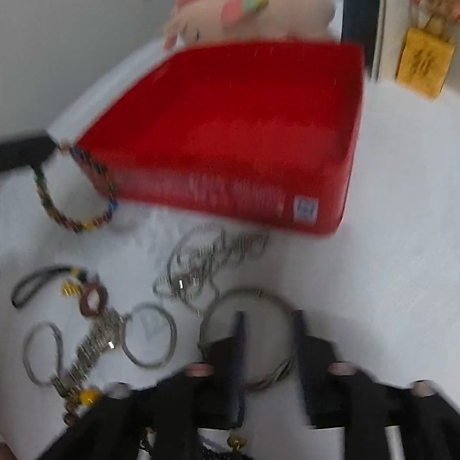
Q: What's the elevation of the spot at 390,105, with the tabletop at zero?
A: Its height is 0 millimetres.
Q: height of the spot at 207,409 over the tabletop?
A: It's 87 millimetres up.
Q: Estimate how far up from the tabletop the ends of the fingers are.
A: The tips are 36 millimetres up.
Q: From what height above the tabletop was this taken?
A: It's 166 millimetres up.
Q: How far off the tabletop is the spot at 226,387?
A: It's 81 millimetres up.
